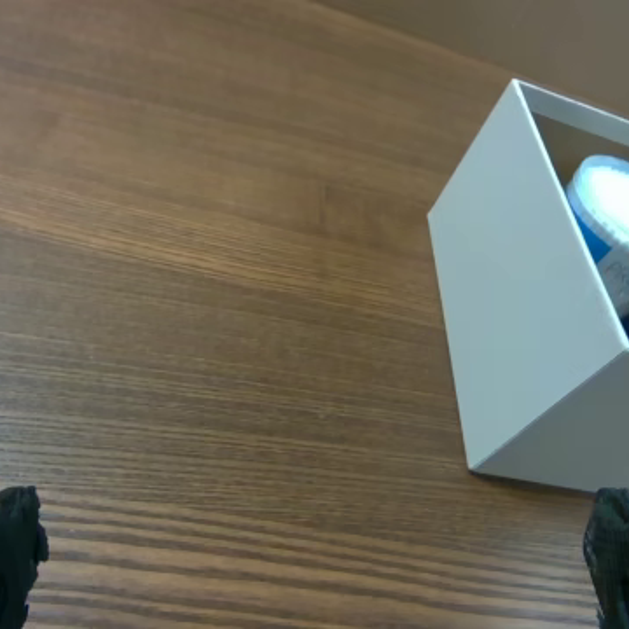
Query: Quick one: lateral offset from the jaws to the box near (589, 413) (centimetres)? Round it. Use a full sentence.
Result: Seen from the wrist camera, the box near (589, 413) is offset from the fingertips by 11cm to the right.
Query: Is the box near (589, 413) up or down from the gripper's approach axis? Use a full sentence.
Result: For pointing at the box near (589, 413), the required vertical shift in the gripper's own frame is down.
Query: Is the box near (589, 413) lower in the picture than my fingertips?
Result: No.
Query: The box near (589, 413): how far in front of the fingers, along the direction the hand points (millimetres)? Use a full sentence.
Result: In the gripper's forward direction, the gap from the tips to the box near (589, 413) measures 112mm.
